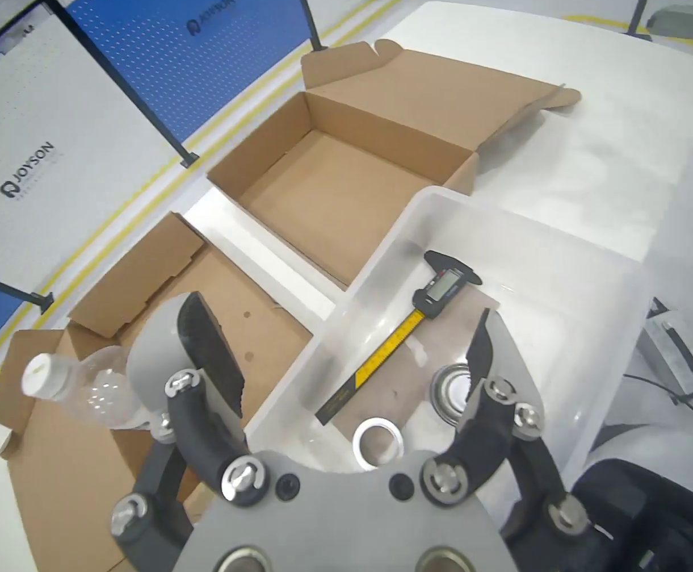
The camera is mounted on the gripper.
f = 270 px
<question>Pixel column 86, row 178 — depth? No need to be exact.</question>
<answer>Roughly 168 centimeters.</answer>
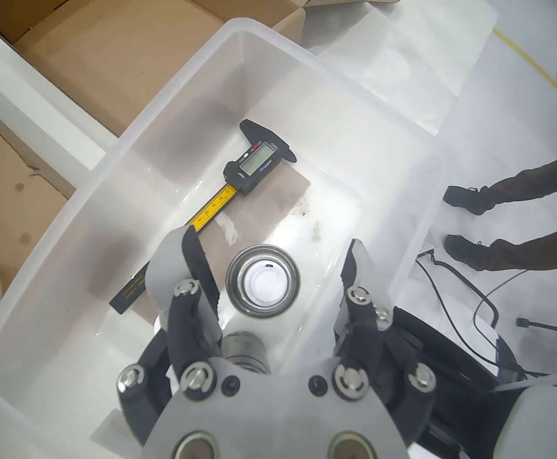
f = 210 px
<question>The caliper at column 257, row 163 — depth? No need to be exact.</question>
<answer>Roughly 21 centimeters.</answer>
